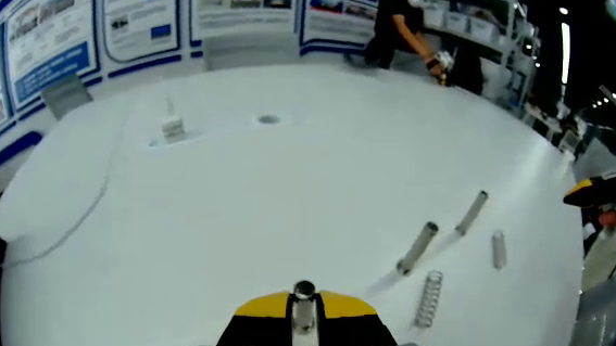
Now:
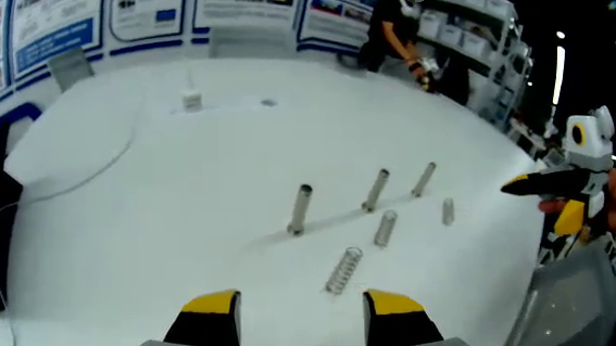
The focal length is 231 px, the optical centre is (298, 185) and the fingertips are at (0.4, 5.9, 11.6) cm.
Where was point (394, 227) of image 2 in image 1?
[441, 288]
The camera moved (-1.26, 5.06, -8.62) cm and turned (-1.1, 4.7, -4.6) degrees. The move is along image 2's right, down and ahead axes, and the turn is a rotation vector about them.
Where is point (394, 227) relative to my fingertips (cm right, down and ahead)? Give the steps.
Same point in image 1: (441, 288)
Lens distortion: too large to triangulate
Estimated depth ≈ 26.4 cm
Right of the camera ≈ 11.9 cm
Down from the camera ≈ 5.2 cm
Offset = (right, down, depth) - fingertips = (11.9, 5.2, 26.4) - (0.4, 5.9, 11.6) = (11.5, -0.7, 14.8) cm
Between the fingers? no
